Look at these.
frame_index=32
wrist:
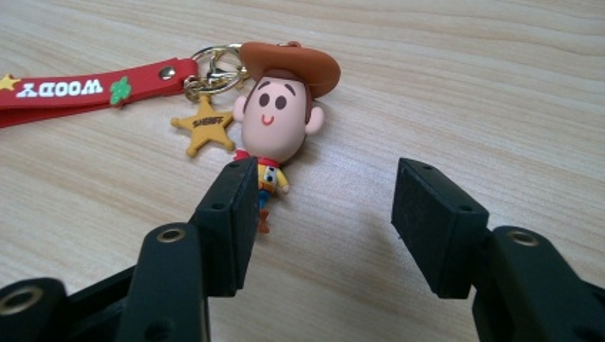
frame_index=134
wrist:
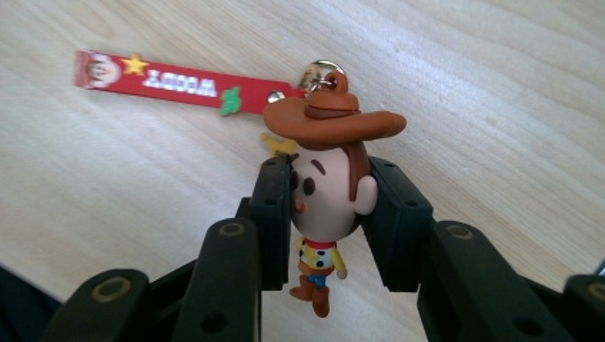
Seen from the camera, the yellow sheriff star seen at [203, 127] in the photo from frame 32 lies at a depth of 13.1 cm.
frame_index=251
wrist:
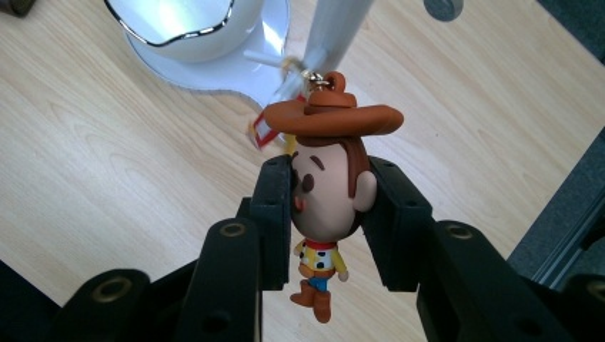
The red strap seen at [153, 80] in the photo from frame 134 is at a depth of 14.7 cm.
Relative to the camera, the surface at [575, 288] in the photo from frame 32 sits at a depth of 5.2 cm.
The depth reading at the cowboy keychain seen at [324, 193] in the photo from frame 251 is 9.3 cm.
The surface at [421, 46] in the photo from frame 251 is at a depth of 35.4 cm.
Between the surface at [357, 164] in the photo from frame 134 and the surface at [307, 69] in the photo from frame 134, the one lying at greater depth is the surface at [307, 69] in the photo from frame 134.
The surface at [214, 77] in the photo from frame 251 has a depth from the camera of 31.0 cm.
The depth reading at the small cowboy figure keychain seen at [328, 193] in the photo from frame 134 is 9.2 cm.
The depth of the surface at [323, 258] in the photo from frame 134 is 9.8 cm.
